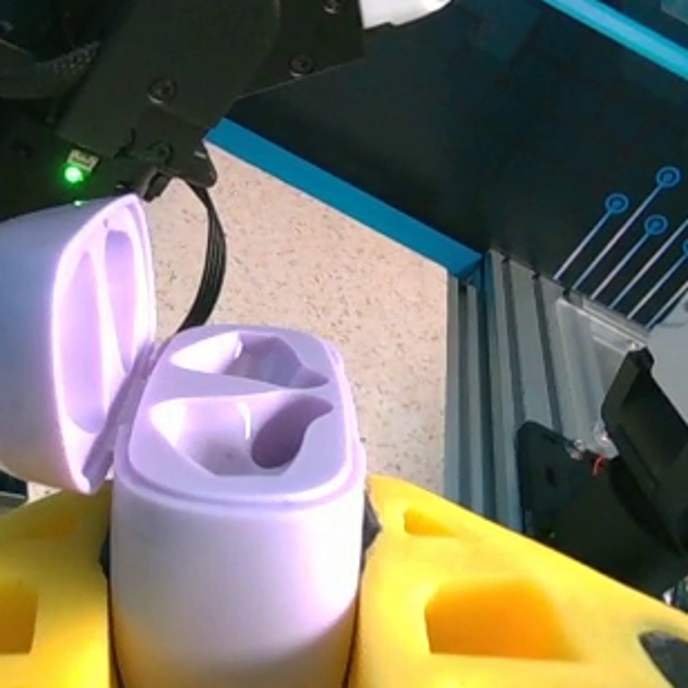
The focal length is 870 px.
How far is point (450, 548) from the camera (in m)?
0.07
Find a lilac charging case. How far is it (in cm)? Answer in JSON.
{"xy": [235, 510], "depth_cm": 6.0}
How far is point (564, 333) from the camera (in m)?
0.68
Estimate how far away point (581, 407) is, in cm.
60.8
